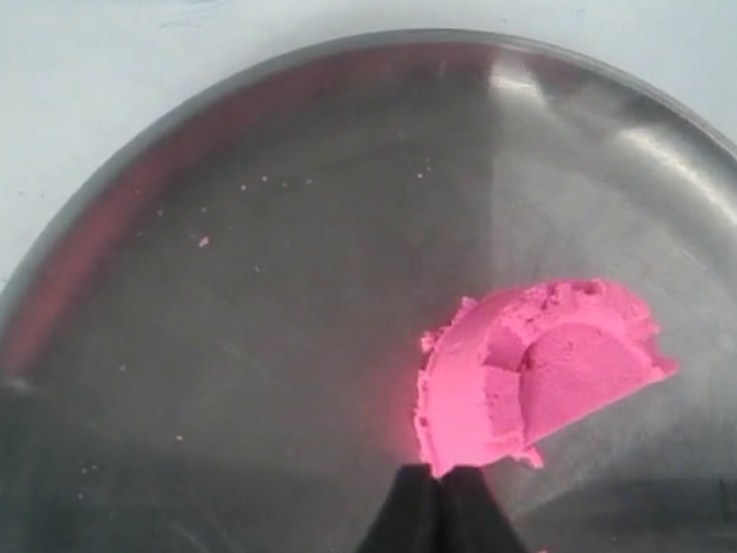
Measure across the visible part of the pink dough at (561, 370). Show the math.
True span ≈ 6.5 cm
Opposite edges: (419, 397), (658, 352)
Span in the image = sqrt((658 - 419)^2 + (397 - 352)^2) = 243 px
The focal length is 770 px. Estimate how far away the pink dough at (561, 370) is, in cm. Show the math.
Depth = focal length * true span / span in the image = 770 * 6.5 / 243 = 20.6 cm
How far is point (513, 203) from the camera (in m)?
0.229
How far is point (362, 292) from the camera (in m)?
0.208
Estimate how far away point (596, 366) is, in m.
0.198
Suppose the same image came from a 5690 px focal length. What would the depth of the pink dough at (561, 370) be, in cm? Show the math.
Depth = focal length * true span / span in the image = 5690 * 6.5 / 243 = 152.2 cm
